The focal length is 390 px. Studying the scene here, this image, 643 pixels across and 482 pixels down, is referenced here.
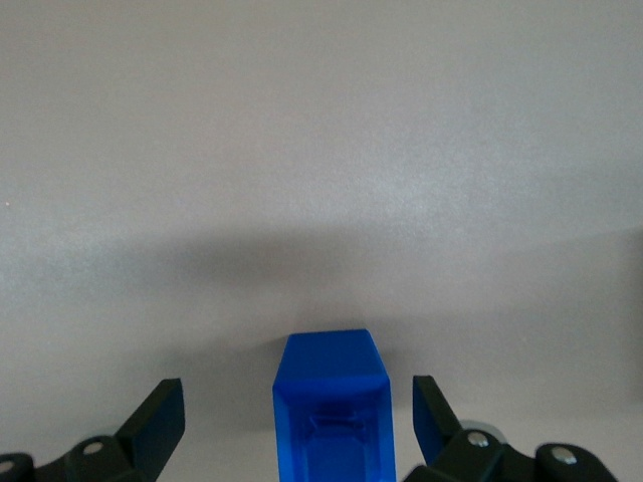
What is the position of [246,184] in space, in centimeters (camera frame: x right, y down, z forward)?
(-4.5, -3.2, 21.8)

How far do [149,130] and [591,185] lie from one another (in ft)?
0.818

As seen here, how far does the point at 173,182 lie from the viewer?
219mm

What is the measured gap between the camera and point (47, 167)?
220 millimetres

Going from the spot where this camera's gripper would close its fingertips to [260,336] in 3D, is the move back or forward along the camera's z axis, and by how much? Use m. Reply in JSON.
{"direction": "forward", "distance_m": 0.066}

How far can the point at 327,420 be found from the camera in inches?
5.69

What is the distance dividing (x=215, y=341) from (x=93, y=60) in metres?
0.174

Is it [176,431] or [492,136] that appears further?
[492,136]

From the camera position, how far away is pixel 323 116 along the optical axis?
215mm

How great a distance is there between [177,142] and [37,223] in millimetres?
95

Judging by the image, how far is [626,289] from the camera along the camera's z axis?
21.4 cm

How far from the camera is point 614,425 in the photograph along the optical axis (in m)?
0.217

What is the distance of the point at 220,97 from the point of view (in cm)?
21.6

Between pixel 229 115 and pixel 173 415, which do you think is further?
pixel 229 115

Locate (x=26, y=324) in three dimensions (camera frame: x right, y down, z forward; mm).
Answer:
(-175, 49, 225)

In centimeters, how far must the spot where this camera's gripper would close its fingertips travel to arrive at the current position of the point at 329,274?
7.3

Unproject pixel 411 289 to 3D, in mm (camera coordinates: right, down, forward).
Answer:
(48, 27, 218)

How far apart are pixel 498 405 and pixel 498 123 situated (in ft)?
0.522

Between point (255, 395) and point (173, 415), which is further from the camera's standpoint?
point (255, 395)

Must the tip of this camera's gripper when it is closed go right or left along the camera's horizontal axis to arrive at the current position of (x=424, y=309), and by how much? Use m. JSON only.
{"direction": "right", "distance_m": 0.065}

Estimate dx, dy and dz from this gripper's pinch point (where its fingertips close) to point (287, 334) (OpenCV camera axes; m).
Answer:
(-0.012, 0.000, 0.066)

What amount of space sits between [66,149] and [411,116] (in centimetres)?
19.6

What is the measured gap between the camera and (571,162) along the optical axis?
21.2 cm

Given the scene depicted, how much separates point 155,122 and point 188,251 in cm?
7.6

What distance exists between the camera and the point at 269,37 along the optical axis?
0.214 m
